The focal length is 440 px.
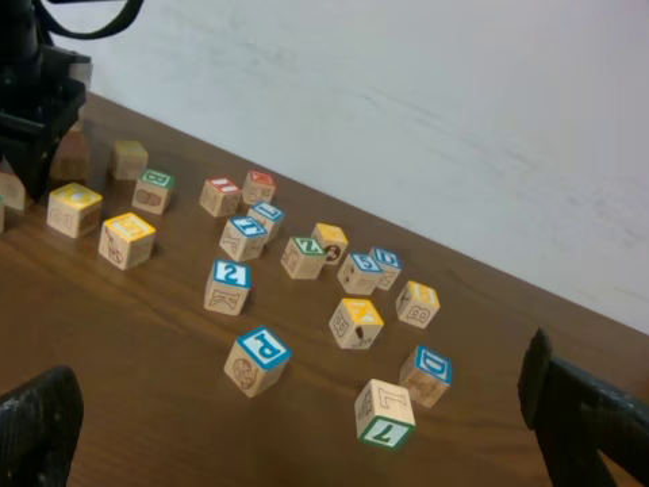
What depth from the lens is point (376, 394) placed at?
30.4 cm

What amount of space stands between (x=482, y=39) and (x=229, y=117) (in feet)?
1.078

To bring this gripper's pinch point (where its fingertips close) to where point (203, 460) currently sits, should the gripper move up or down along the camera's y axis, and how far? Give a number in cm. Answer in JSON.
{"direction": "down", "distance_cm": 9.0}

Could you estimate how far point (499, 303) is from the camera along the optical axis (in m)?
0.569

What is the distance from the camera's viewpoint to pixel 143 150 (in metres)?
0.447

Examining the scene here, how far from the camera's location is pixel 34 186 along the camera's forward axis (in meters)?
0.333

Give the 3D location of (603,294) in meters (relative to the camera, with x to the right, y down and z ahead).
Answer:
(0.400, 0.073, 0.654)

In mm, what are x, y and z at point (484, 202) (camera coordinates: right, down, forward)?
(216, -56, 610)

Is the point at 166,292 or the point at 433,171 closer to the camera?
the point at 166,292

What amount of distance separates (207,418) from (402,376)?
0.546 feet

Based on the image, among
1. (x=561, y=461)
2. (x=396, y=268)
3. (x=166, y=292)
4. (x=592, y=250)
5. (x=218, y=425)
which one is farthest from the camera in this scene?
(x=592, y=250)

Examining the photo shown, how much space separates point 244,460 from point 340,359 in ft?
0.418

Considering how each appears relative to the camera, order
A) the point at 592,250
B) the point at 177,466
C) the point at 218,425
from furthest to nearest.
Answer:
the point at 592,250, the point at 218,425, the point at 177,466

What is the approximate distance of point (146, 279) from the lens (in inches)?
13.52

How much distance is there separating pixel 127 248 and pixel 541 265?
55.8 cm

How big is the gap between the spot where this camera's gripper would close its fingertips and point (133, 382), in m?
0.213

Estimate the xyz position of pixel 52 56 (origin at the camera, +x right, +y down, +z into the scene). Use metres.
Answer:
(-0.209, -0.144, 0.321)

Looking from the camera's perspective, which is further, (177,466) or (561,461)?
(177,466)

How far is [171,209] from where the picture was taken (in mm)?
439

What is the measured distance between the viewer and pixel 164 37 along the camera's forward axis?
55.5cm

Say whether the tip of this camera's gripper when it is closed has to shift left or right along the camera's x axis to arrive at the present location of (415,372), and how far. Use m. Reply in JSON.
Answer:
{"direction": "right", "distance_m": 0.077}

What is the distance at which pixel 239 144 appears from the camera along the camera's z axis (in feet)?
2.002

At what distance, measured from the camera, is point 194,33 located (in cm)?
54.9

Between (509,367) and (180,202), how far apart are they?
380 millimetres

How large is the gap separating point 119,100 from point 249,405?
49.9 cm

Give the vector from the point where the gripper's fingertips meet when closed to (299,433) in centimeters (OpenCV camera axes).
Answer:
(-1.0, 9.1, 19.5)

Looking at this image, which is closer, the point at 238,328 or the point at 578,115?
the point at 238,328
